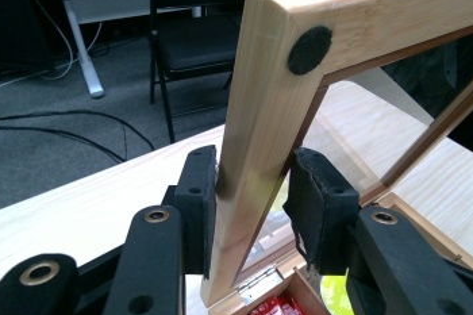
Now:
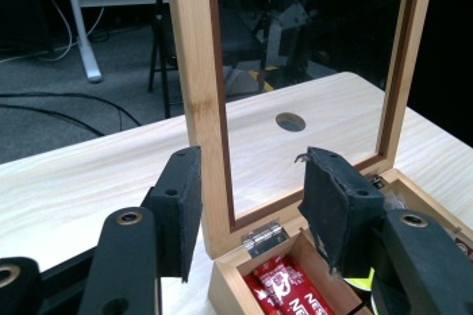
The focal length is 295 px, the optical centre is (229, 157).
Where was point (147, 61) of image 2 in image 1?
[147, 73]
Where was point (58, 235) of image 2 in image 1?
hidden
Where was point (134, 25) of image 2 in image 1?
[133, 36]
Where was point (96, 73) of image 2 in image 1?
[98, 88]
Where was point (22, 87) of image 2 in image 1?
[27, 107]
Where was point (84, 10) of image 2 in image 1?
[82, 26]
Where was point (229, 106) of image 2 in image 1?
hidden
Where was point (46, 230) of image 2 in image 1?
hidden
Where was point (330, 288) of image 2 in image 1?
out of view
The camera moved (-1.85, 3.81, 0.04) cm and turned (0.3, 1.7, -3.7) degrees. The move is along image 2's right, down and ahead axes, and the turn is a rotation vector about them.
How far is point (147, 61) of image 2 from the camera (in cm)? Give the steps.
Match in image 1: (147, 73)
Lens distortion: small
Corrected for the turn = (147, 73) rotated by (-0.3, -1.7, 3.7) degrees = (143, 69)
Parallax in y = 69 - 61 = 8 px, too small to triangulate
Depth by eye ≈ 178.5 cm
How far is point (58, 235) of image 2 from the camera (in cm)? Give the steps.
Match in image 1: hidden, so can't triangulate
Depth by eye ≈ 29.7 cm
